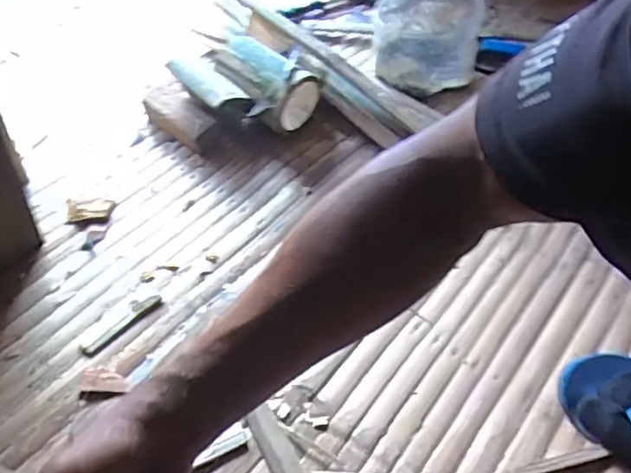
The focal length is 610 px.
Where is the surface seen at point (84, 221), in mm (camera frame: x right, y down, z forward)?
(-277, -18, 718)

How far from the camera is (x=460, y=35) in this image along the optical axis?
0.909 m

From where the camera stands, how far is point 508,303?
686 mm

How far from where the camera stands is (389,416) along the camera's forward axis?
587 millimetres

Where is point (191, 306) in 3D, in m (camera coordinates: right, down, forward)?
(-0.133, 0.075, 0.653)

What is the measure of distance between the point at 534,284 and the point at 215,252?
367 millimetres

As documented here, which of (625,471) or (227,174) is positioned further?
(227,174)

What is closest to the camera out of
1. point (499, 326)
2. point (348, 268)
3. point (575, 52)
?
point (575, 52)

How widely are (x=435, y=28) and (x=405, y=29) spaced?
62 mm

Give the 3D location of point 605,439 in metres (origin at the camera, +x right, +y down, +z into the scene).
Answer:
(0.268, 0.188, 0.586)

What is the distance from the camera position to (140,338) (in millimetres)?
621

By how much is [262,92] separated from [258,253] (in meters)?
0.226

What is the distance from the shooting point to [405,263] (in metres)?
0.362

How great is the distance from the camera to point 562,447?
583 millimetres

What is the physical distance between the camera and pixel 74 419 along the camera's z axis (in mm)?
562

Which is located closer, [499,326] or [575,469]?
[575,469]

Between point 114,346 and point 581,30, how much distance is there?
0.510 metres

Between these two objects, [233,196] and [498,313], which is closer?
[498,313]

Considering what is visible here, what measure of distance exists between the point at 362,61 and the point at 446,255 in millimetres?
704

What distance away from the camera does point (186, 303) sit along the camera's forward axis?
2.152 feet

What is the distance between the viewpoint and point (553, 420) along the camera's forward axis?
601mm

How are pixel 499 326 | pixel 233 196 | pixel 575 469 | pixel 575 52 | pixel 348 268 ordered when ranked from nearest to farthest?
pixel 575 52 → pixel 348 268 → pixel 575 469 → pixel 499 326 → pixel 233 196

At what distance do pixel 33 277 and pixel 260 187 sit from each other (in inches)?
11.53
